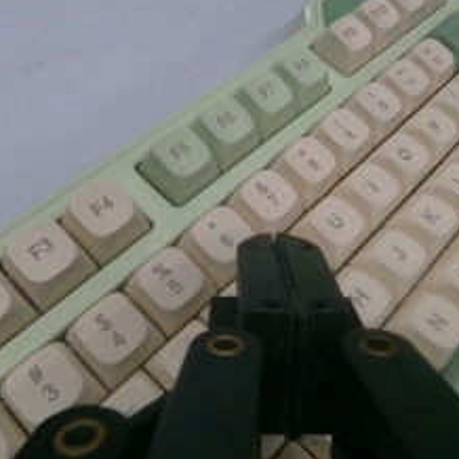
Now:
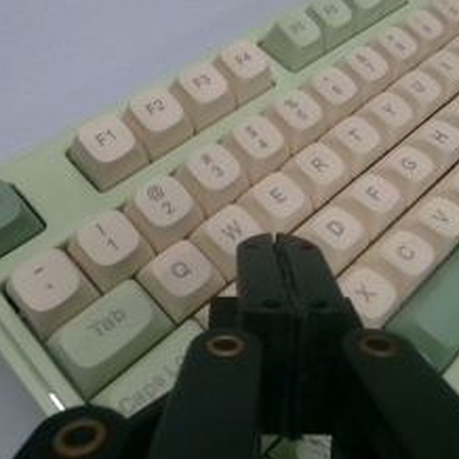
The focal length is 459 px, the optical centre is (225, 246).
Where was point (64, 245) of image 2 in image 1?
out of view
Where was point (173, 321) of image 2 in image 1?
out of view
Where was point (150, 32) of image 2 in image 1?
[31, 126]
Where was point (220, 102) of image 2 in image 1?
[67, 273]
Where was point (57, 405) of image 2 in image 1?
out of view
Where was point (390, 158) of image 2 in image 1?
hidden
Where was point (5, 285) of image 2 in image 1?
out of view
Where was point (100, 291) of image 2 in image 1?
out of view
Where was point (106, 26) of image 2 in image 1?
out of view
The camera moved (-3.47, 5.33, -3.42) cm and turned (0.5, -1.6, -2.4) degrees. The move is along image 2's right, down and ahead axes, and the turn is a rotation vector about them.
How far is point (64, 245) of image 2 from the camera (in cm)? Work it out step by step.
In image 1: out of view, so can't triangulate
Depth ≈ 12.6 cm
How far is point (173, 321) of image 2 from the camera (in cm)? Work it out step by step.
In image 1: out of view, so can't triangulate
Depth ≈ 11.9 cm
